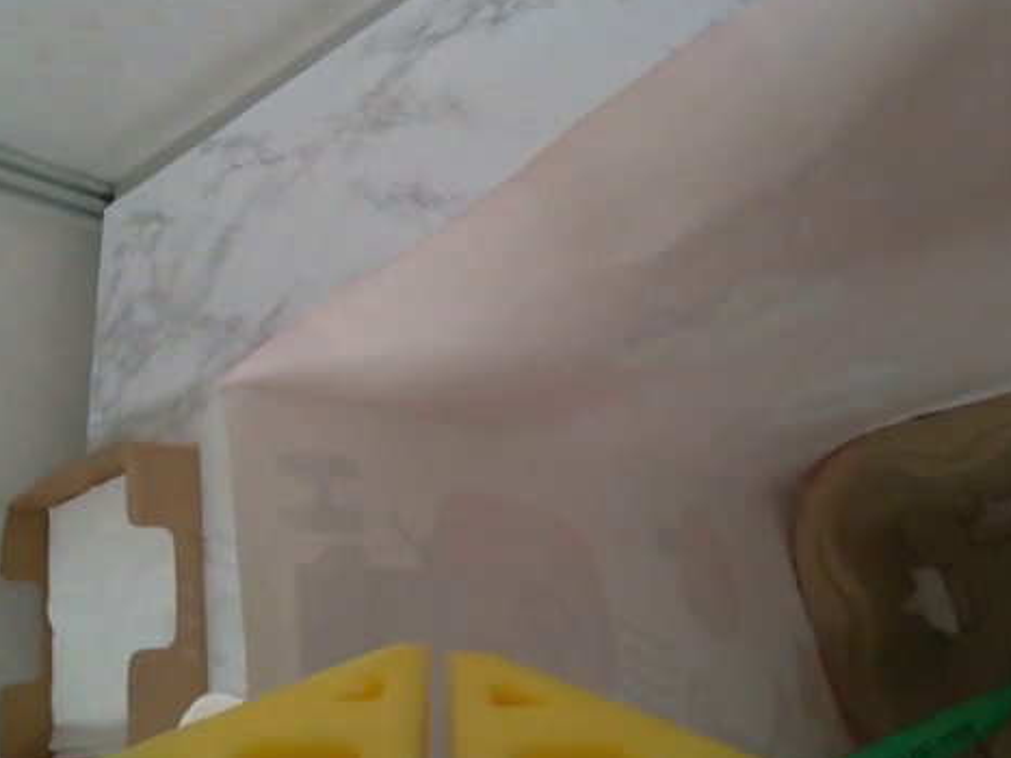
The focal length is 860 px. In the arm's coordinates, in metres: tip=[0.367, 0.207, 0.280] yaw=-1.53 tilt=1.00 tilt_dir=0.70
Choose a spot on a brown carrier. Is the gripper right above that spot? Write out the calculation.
Brown carrier: at (964, 574)
Where the gripper would land: (995, 646)
Offset right in the picture ≈ -0.005 m
Offset up in the picture ≈ 0.022 m
Picture right, in the arm's axes = (cos(yaw), sin(yaw)) = (cos(-1.53), sin(-1.53)) = (0.041, -0.999)
Picture up, in the arm's axes = (-sin(yaw), cos(yaw)) = (0.999, 0.041)
Move = offset right * picture right + offset up * picture up = -0.005 * (0.041, -0.999) + 0.022 * (0.999, 0.041) = (0.022, 0.006) m
Target = tip + move = (0.367, 0.207) + (0.022, 0.006) = (0.389, 0.213) m
Length of the move = sqrt(0.022^2 + 0.006^2) = 0.023 m
Lined up (within 0.02 m)? 0.023 >= 0.02, so no
